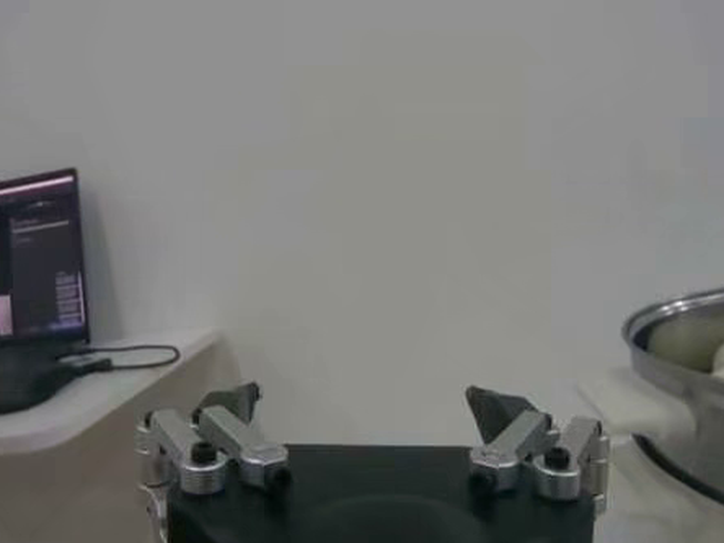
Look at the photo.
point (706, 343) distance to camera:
47.1 cm
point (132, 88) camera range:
78.0 cm
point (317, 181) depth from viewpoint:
74.4 cm
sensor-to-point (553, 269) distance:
70.0 cm
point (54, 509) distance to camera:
84.9 cm
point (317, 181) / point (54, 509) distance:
67.7 cm
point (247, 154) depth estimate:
75.8 cm
